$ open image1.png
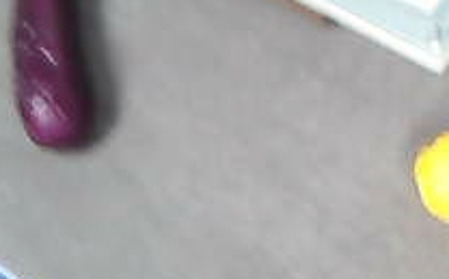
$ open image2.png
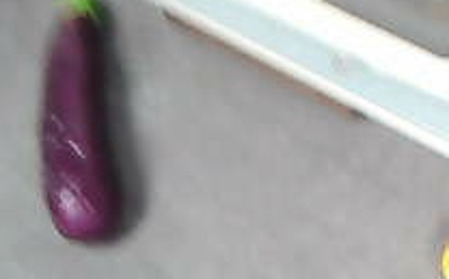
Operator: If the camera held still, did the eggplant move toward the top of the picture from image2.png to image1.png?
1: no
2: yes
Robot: 2
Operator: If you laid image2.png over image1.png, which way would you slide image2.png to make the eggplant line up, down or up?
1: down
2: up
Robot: 2
